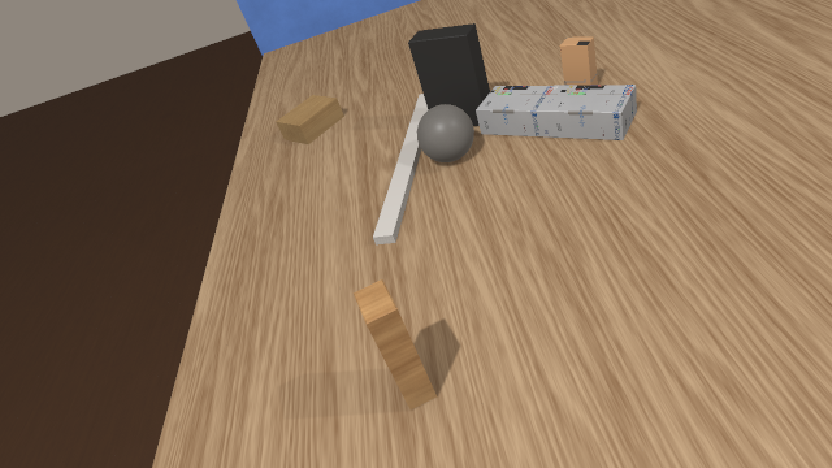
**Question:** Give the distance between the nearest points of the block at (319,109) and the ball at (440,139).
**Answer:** Roughly 17.7 cm

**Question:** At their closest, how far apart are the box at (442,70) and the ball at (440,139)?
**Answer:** Roughly 2.9 cm

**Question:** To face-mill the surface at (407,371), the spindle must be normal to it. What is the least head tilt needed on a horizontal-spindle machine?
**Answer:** Roughly 0 deg

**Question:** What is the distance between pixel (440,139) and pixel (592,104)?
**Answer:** Roughly 14.4 cm

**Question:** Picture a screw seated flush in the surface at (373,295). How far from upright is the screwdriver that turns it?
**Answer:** Roughly 0 deg

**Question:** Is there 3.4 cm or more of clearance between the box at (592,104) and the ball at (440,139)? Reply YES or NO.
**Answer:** NO

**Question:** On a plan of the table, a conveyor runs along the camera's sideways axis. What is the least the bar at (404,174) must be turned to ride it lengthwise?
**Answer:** Roughly 80 deg

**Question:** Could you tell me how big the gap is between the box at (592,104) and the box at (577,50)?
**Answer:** Roughly 3.2 cm

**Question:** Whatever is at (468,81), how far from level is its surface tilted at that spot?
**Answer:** Roughly 90 deg

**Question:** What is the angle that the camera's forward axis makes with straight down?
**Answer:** Roughly 52 deg

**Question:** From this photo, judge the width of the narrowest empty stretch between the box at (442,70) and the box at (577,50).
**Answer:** Roughly 7.8 cm

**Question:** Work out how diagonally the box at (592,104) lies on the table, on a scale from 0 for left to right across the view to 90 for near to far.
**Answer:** Roughly 30 deg

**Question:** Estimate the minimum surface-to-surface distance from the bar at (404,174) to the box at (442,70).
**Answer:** Roughly 0.8 cm

